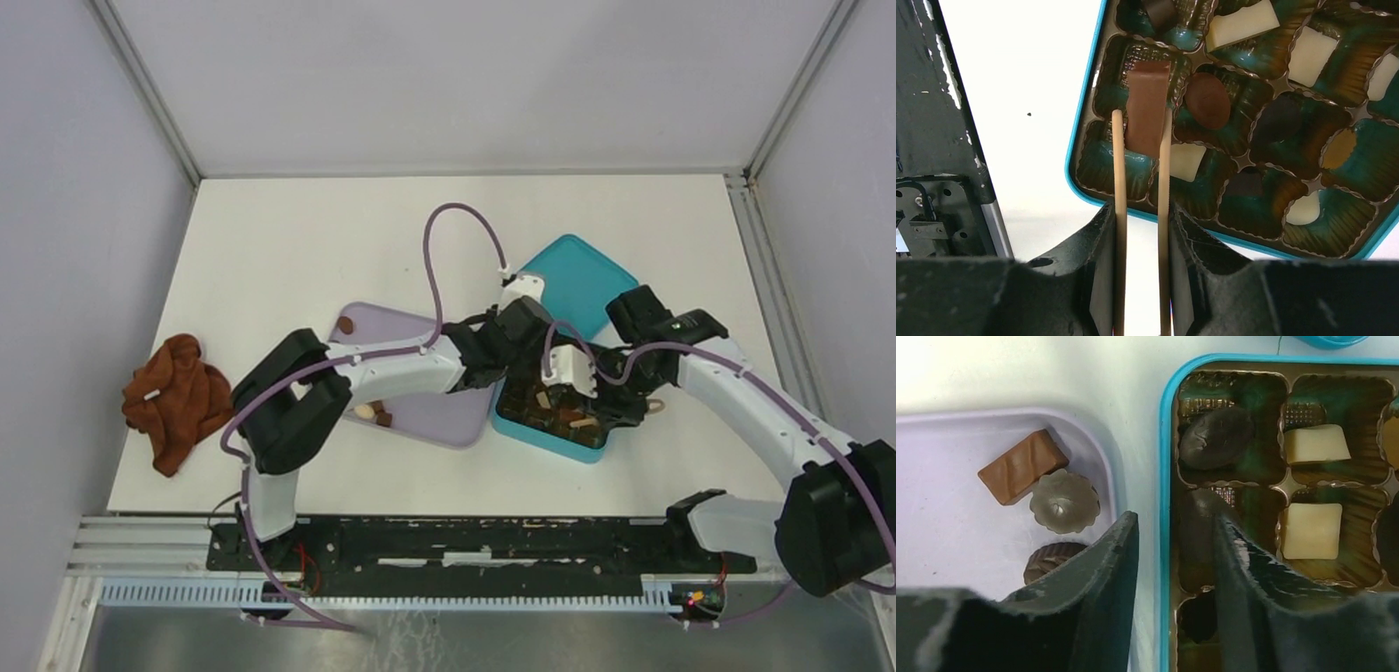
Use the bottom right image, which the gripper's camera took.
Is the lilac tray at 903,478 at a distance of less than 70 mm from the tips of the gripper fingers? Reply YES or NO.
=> NO
